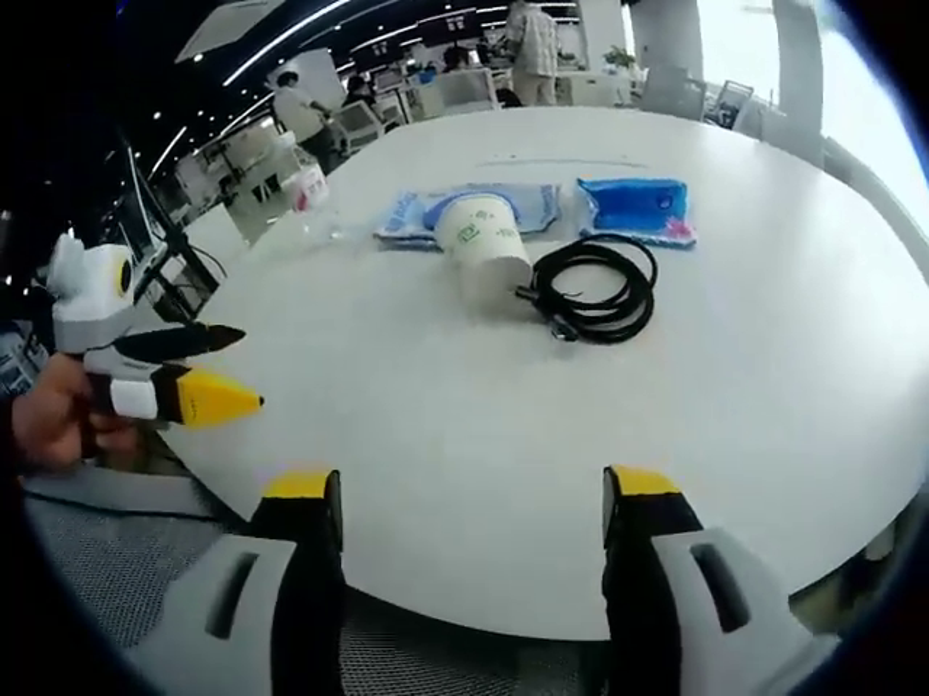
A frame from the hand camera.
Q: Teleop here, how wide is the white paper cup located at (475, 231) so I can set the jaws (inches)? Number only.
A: 2.0
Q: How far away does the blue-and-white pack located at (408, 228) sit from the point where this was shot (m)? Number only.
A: 0.330
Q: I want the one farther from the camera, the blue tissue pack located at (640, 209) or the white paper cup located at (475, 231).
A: blue tissue pack
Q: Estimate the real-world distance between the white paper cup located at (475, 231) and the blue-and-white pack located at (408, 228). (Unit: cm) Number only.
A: 14.2
